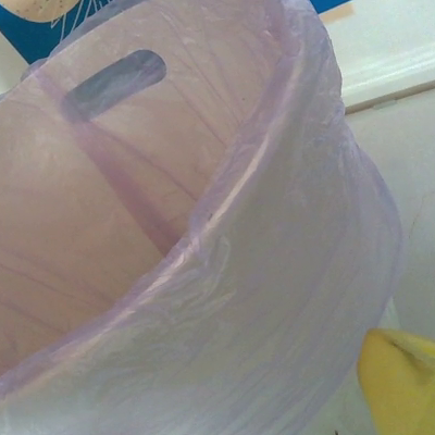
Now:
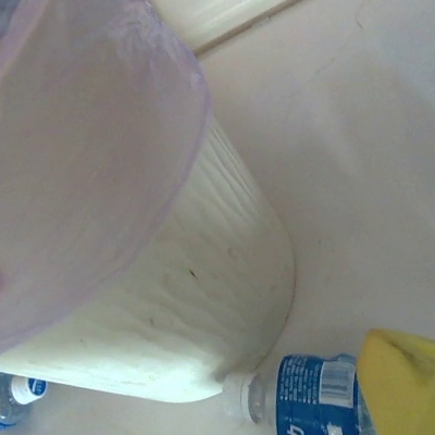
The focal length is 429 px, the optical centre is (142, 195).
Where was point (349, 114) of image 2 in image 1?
out of view
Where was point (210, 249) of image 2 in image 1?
[359, 404]
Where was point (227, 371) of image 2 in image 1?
out of view
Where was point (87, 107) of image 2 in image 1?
[303, 254]
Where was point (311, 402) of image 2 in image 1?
out of view
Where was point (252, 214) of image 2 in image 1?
hidden
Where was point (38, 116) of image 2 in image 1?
[252, 269]
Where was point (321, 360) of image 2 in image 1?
out of view
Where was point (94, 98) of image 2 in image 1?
[311, 242]
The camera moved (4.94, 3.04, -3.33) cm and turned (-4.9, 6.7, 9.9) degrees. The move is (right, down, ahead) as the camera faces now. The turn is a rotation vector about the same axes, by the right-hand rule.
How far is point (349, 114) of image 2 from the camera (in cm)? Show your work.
Same point in image 1: out of view, so can't triangulate
Depth by eye ≈ 40.3 cm
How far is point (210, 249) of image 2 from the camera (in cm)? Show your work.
Same point in image 1: (359, 404)
Lens distortion: small
With the camera's turn undone = (359, 404) rotated by (4.9, -6.7, -9.9) degrees = (320, 319)
Parallax in x = 320 - 210 = 110 px
Pixels from centre = 320 - 142 = 178 px
Depth = (focal length * move right - pixels from centre * move ahead) / parallax = (429 * 4.94 - 178 * (-3.33)) / 110 = (2119.26 - (-592.74)) / 110 = 2712 / 110 = 24.7 cm
